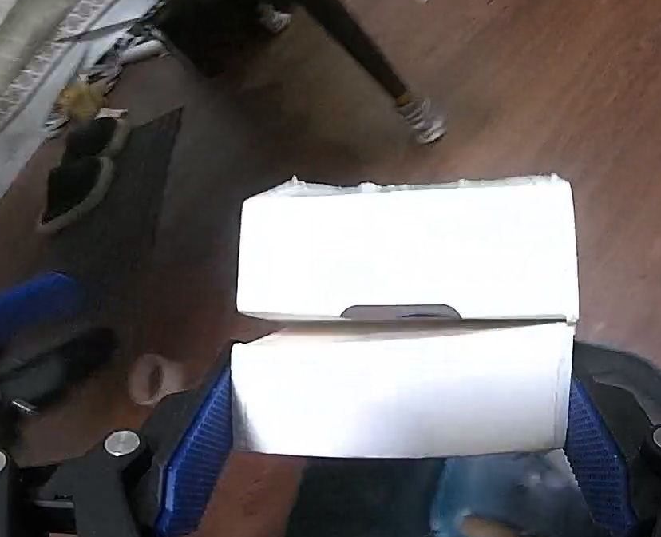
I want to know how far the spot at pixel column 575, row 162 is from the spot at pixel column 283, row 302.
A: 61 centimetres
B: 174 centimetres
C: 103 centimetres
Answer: A
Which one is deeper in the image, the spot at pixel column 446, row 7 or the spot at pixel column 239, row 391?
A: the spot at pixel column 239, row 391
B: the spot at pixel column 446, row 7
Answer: B
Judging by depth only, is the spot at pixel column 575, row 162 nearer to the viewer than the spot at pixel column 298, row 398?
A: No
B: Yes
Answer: A
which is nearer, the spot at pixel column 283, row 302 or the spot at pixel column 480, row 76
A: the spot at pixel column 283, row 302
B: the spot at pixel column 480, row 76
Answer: A
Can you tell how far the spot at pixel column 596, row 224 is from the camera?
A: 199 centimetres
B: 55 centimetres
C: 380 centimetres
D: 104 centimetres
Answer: B
